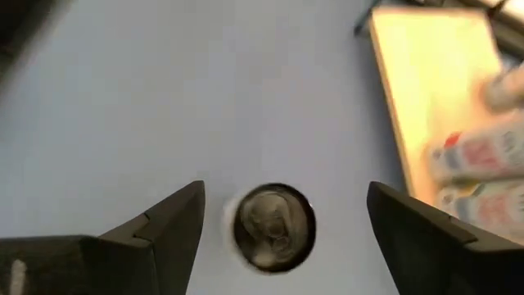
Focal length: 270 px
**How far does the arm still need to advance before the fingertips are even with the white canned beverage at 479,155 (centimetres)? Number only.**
14.4

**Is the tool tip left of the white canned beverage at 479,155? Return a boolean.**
True

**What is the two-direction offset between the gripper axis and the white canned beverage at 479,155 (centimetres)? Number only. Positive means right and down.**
19.9, 4.1

